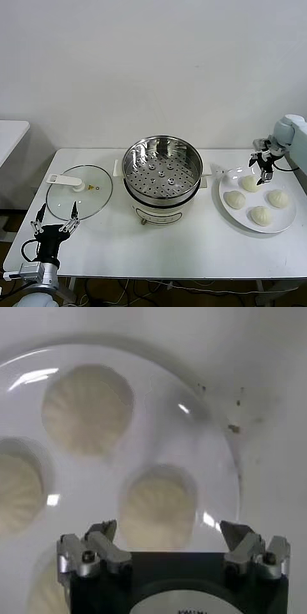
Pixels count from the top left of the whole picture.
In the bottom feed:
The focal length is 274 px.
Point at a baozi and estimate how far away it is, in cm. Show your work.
Location: (157, 507)
Endpoints: (121, 511), (194, 511)
Span in the image = 194 − 121 = 73 px
Physical span ≈ 8.2 cm
Depth = focal length × physical span ÷ span in the image = 274 × 8.2 ÷ 73 = 30.8 cm
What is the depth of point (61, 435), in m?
0.278
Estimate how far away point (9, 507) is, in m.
0.234
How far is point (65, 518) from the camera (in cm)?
28.6
